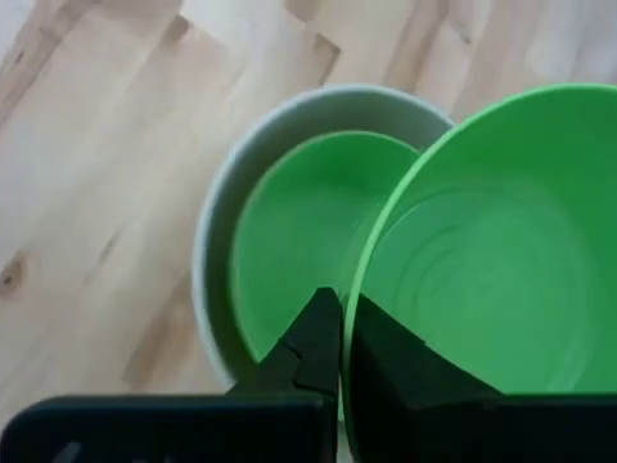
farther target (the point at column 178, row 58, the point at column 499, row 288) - the point at column 178, row 58
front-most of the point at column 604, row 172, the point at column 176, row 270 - the point at column 604, row 172
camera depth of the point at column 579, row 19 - 0.360 m
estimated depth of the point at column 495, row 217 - 0.139 m
